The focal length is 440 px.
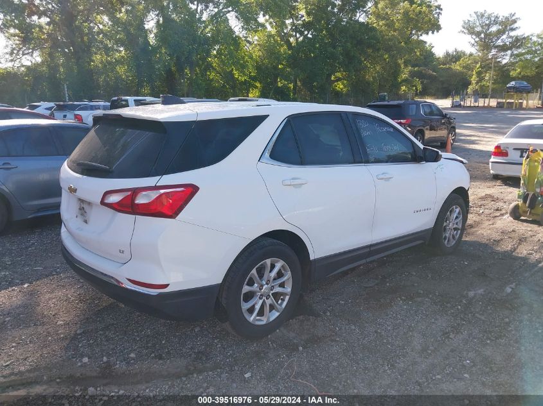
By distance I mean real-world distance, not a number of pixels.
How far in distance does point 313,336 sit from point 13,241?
438cm

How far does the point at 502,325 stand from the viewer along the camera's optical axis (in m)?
3.73

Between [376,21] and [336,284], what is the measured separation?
35054 millimetres

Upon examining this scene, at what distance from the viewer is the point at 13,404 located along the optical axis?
9.01 ft

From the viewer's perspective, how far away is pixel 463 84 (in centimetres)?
7369

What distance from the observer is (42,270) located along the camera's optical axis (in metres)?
4.81

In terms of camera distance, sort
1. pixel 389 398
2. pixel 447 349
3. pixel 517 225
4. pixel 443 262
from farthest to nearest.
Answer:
pixel 517 225 → pixel 443 262 → pixel 447 349 → pixel 389 398

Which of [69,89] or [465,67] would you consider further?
[465,67]

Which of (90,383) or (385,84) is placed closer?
(90,383)

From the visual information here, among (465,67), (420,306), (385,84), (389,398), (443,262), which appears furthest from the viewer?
(465,67)

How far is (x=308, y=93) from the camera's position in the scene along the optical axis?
34.0 metres

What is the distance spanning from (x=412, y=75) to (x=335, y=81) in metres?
40.3

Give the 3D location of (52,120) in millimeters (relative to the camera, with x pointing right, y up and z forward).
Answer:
(-3565, 1348, 7176)

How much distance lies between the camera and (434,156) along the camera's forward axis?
4.81m

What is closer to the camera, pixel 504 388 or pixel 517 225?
pixel 504 388

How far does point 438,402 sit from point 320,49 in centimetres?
3081

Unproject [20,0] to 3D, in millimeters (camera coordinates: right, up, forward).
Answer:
(-14871, 12019, 26109)

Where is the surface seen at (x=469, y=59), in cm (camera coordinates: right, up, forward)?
(2981, 2168, 6644)

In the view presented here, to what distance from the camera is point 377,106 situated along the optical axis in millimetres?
15352

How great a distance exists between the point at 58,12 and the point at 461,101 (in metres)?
55.8

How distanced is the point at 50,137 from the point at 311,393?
556cm

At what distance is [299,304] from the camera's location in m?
4.06

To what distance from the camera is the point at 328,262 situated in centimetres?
386
